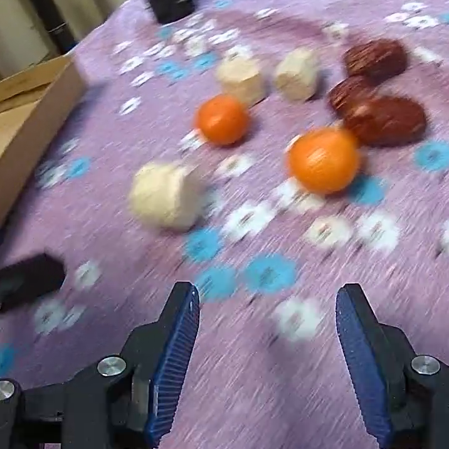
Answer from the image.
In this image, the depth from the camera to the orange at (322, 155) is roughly 17.9 centimetres.
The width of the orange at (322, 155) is 3.5 centimetres.
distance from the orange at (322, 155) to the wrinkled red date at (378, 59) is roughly 9.3 centimetres
